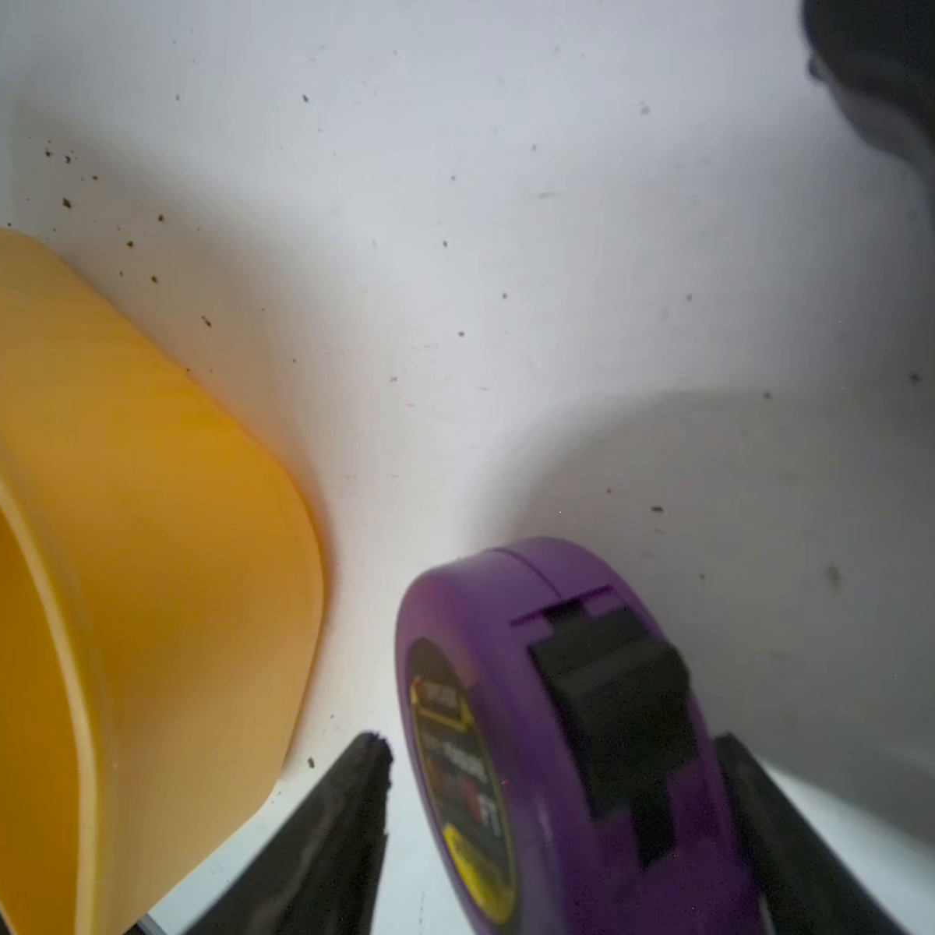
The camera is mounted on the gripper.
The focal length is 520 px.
Prompt: Compute the distance between the fingertips and the purple tape measure at <563, 757>.
Response: about 3 centimeters

